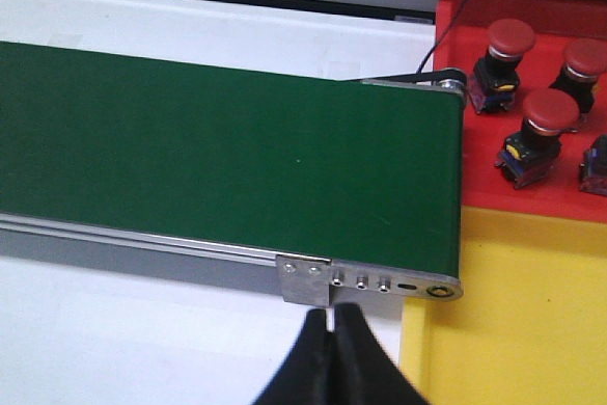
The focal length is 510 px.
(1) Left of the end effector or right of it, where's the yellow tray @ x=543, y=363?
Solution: Right.
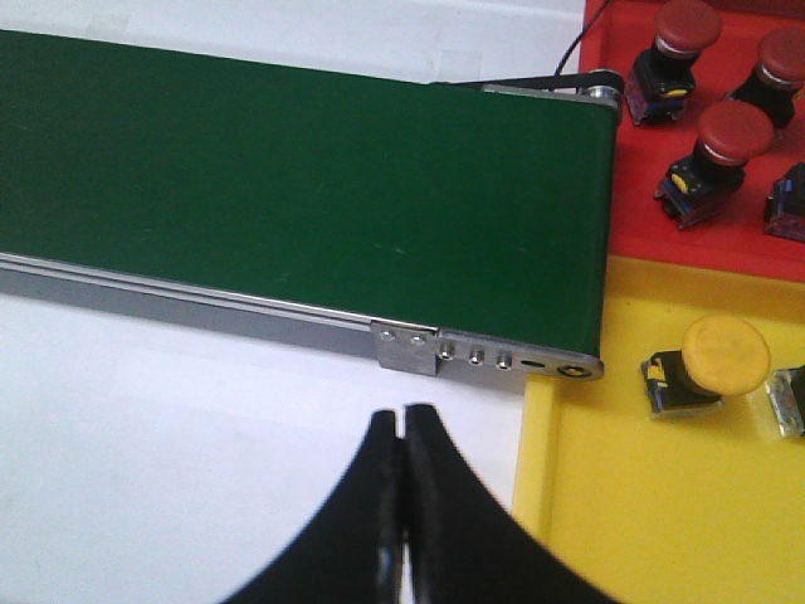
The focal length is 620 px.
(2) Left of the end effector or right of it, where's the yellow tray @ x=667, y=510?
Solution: Right.
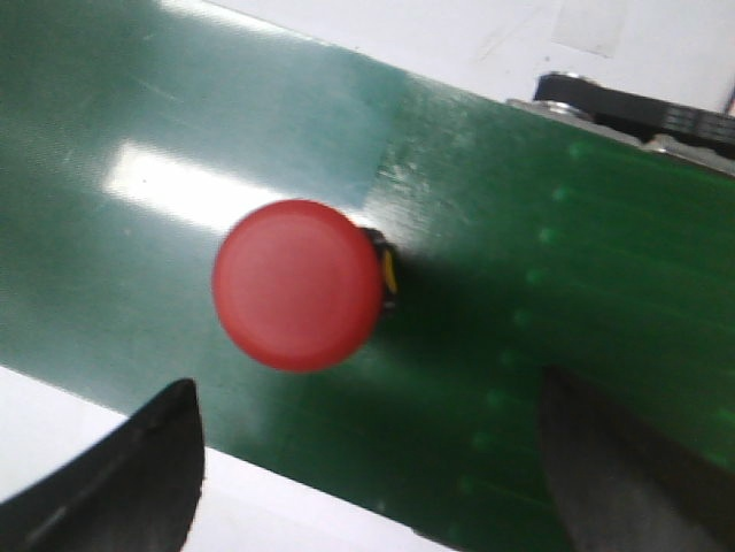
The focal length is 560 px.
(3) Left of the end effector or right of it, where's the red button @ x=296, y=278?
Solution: Left.
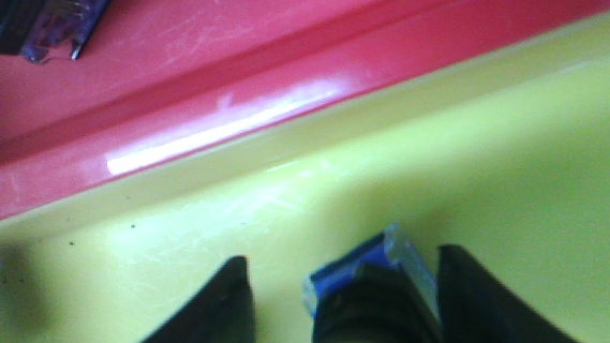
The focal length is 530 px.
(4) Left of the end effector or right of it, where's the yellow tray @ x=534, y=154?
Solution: Right.
